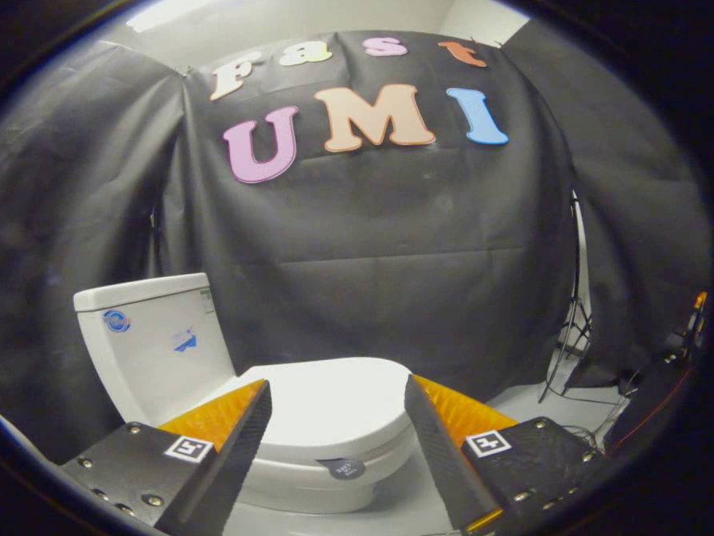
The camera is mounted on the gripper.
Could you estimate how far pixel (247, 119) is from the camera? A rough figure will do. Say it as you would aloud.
seventy-three centimetres

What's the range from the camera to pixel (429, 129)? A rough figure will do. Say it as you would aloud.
sixty-eight centimetres

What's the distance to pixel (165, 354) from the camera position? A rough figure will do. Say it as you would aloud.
thirty-six centimetres

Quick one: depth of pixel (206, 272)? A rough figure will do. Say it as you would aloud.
seventy-seven centimetres

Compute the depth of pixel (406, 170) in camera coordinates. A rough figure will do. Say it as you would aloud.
sixty-nine centimetres

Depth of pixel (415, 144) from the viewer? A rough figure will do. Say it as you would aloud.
sixty-eight centimetres

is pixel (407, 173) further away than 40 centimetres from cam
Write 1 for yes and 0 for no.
1

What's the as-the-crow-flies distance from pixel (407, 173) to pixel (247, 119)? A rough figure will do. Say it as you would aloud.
sixty-one centimetres

